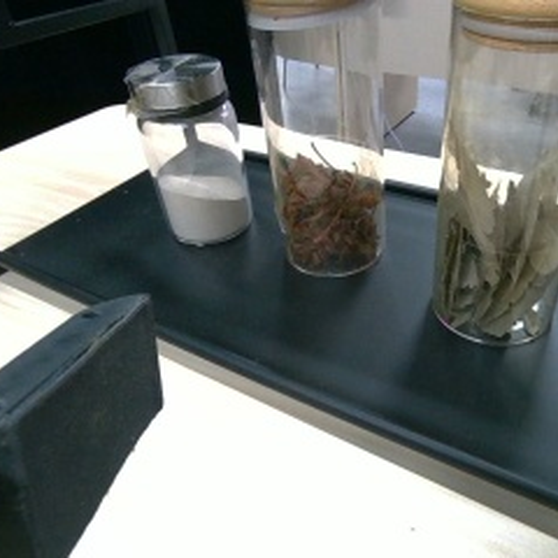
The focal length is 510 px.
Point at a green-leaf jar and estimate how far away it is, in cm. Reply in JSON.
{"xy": [519, 175], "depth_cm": 20.2}
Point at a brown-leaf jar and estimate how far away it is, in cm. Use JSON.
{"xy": [324, 140], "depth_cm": 25.2}
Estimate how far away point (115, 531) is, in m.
0.20
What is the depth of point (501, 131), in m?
0.19
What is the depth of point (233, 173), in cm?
32.3
